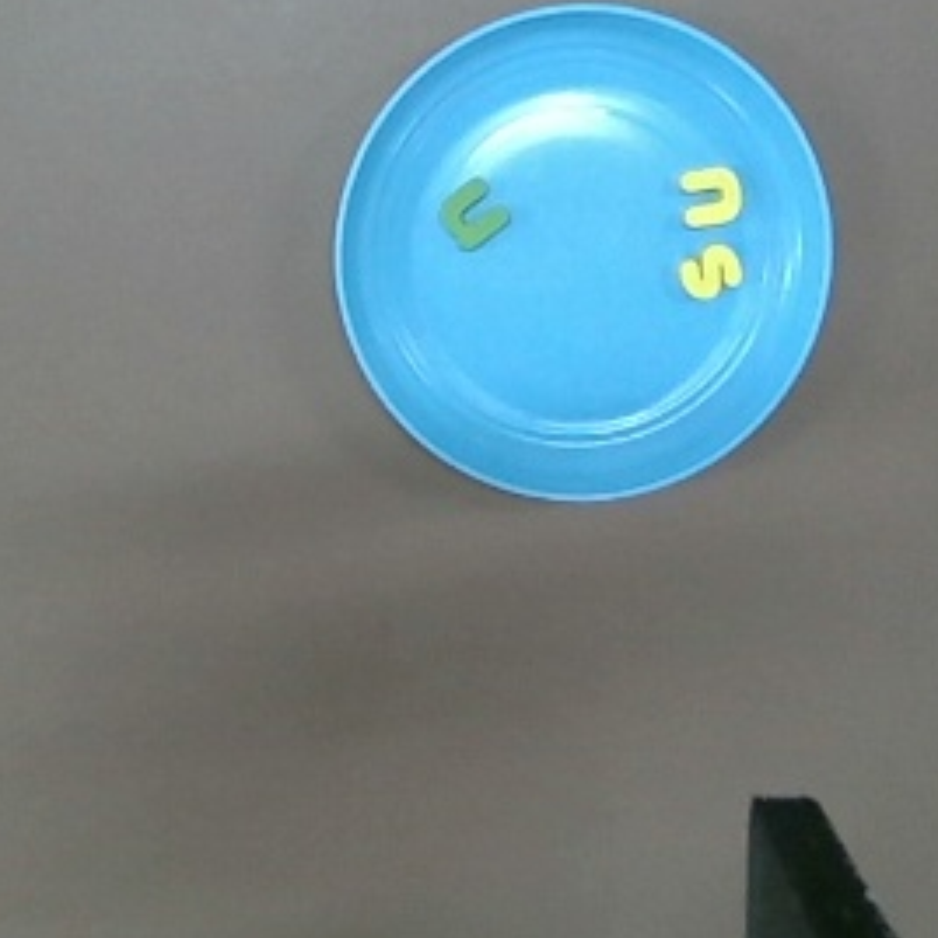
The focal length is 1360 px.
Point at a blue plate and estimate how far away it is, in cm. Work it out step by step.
Position in the image: (586, 208)
Endpoints: (337, 252), (831, 252)
Size in the image = 831 - 337 = 494 px
Actual size: about 19.6 cm
Distance from the camera = focal length * actual size / size in the image = 1360 * 19.6 / 494 = 54.0 cm
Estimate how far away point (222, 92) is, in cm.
55.0
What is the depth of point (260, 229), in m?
0.558
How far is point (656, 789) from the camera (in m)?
0.591
